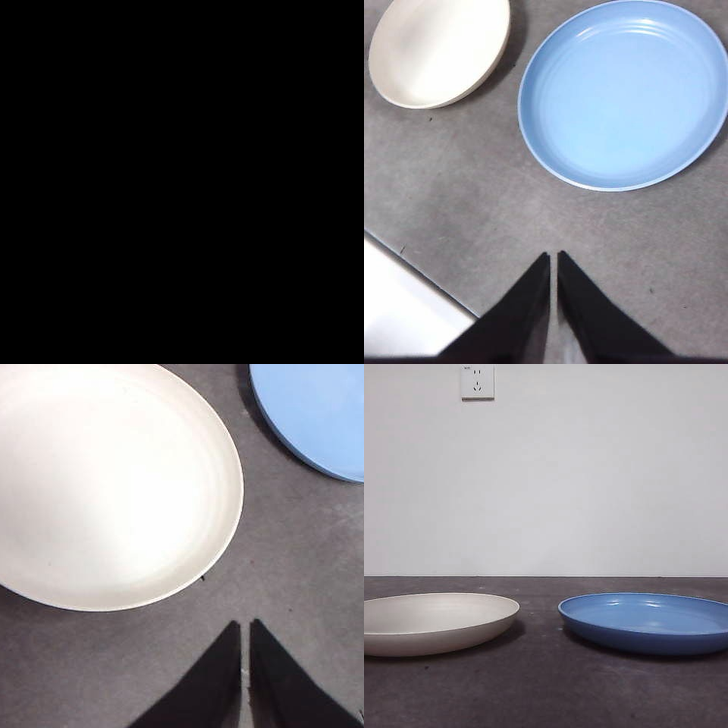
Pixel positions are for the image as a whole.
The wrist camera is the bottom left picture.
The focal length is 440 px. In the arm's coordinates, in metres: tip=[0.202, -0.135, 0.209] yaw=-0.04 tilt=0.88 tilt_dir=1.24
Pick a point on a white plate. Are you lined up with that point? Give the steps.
White plate: at (86, 477)
Going straight down, the gripper lands at: (152, 702)
Offset right in the picture ≈ -0.063 m
Offset up in the picture ≈ 0.149 m
Picture right, in the arm's axes = (cos(yaw), sin(yaw)) = (cos(-0.04), sin(-0.04)) = (0.999, -0.040)
Picture up, in the arm's axes = (-sin(yaw), cos(yaw)) = (0.040, 0.999)
Move = offset right · picture right + offset up · picture up = -0.063 · (0.999, -0.040) + 0.149 · (0.040, 0.999) = (-0.057, 0.151) m
Goal = tip + move = (0.202, -0.135) + (-0.057, 0.151) = (0.145, 0.016) m
Length of the move = √((-0.057)² + 0.151²) = 0.161 m
Lined up (within 0.02 m)? 0.161 ≥ 0.02, so no
